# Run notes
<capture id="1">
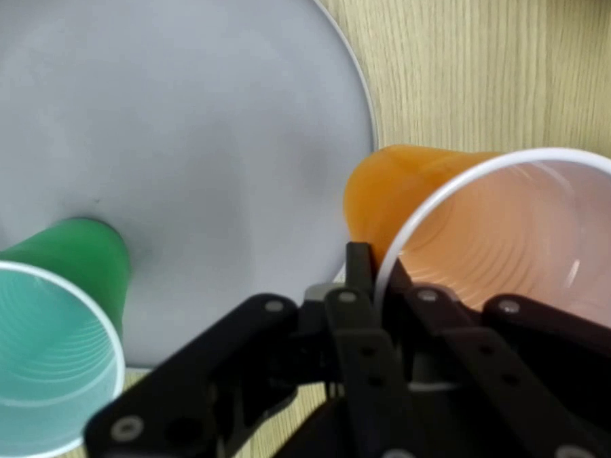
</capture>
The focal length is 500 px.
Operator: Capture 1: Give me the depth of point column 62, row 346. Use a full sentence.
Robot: The picture puts point column 62, row 346 at a depth of 25.8 cm.
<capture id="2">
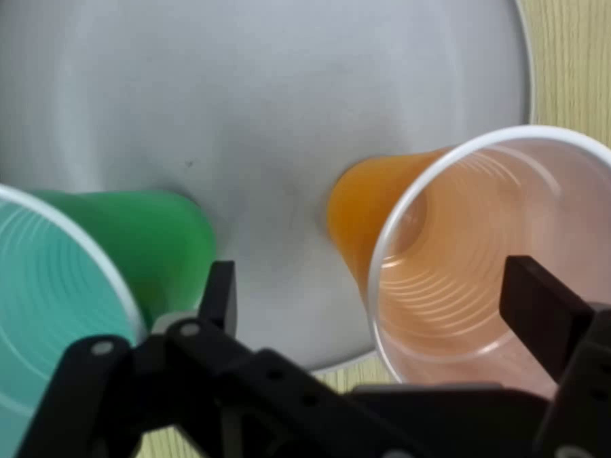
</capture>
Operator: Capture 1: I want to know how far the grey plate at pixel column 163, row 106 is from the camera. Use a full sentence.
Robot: Looking through the camera, the grey plate at pixel column 163, row 106 is about 29.2 cm away.
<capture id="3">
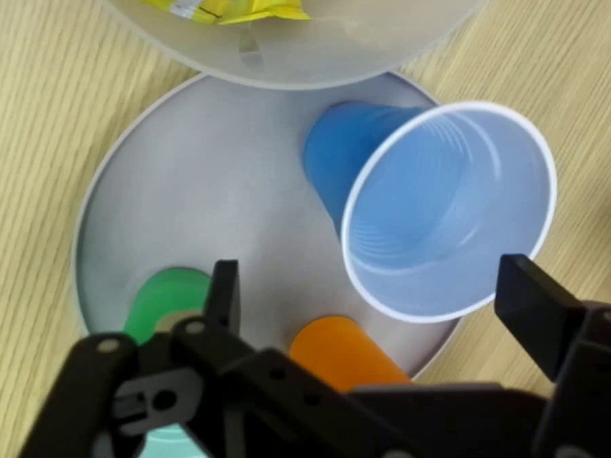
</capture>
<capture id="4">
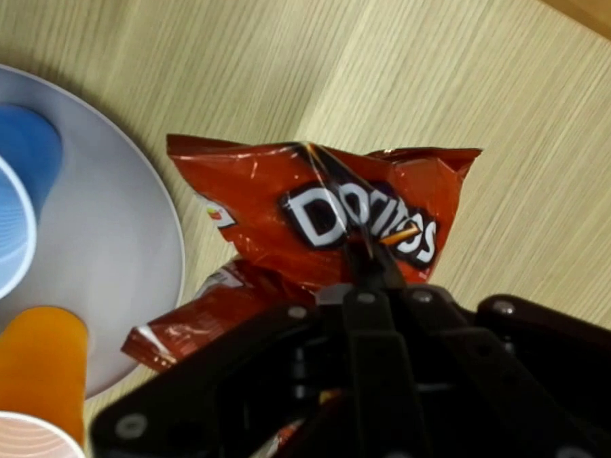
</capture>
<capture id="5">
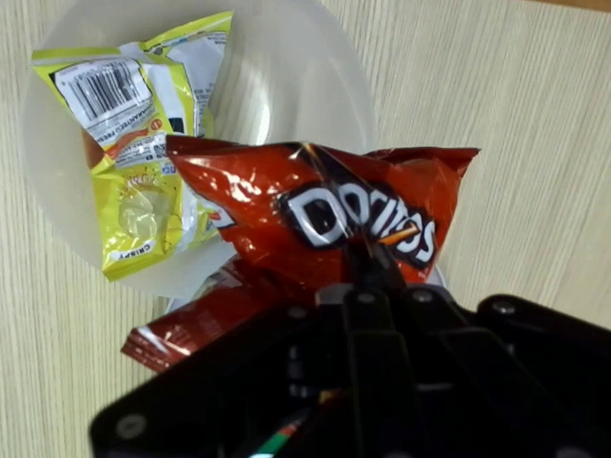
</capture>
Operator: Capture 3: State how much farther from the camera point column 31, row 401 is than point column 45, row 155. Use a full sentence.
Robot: The difference in camera distance, point column 31, row 401 minus point column 45, row 155, is 4.9 cm.
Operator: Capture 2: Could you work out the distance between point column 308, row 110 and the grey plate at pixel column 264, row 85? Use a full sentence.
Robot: Point column 308, row 110 and the grey plate at pixel column 264, row 85 sit about 2.5 cm from each other.
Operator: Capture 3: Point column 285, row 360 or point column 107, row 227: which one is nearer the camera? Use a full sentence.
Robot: Weighing point column 285, row 360 against point column 107, row 227 for camera distance, the nearer is point column 285, row 360.
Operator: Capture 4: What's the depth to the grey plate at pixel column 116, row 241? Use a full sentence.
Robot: Along the camera's viewing axis, the grey plate at pixel column 116, row 241 is 34.7 cm out.
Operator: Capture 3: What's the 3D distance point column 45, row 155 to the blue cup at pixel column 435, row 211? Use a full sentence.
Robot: Point column 45, row 155 and the blue cup at pixel column 435, row 211 sit about 21.3 cm from each other.
